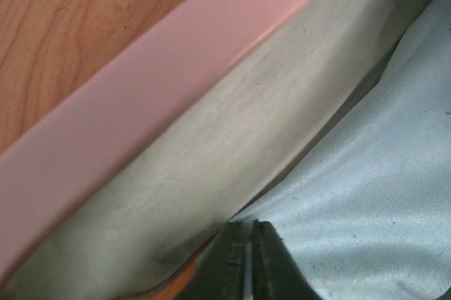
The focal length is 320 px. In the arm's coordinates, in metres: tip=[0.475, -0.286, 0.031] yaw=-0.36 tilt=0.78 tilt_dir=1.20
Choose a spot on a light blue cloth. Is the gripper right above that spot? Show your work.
Light blue cloth: pixel (381, 215)
Where the gripper would land: (247, 242)
Offset right in the picture ≈ 0.044 m
Offset up in the picture ≈ 0.007 m
Picture right, in the arm's axes = (cos(yaw), sin(yaw)) = (cos(-0.36), sin(-0.36)) = (0.936, -0.352)
Picture up, in the arm's axes = (-sin(yaw), cos(yaw)) = (0.352, 0.936)
Move = offset right × picture right + offset up × picture up = 0.044 × (0.936, -0.352) + 0.007 × (0.352, 0.936) = (0.044, -0.009) m
Target = tip + move = (0.475, -0.286) + (0.044, -0.009) = (0.519, -0.295) m
Distance to move = √(0.044² + (-0.009)²) = 0.045 m
Lined up (within 0.02 m)? 0.045 ≥ 0.02, so no
